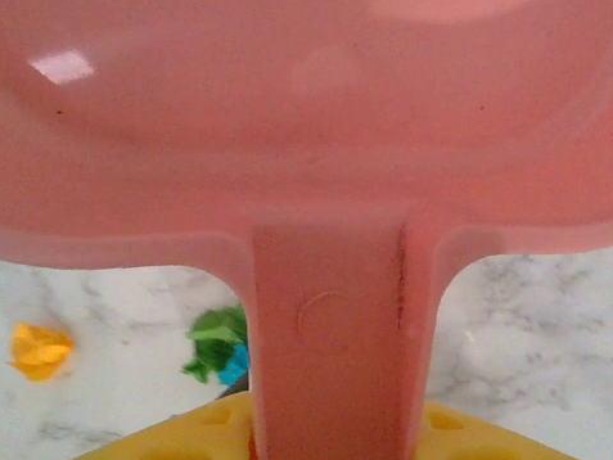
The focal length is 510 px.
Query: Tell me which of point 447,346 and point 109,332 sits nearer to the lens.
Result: Point 447,346
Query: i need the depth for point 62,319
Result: ~38.9cm
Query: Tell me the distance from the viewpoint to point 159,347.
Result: ~36.2cm
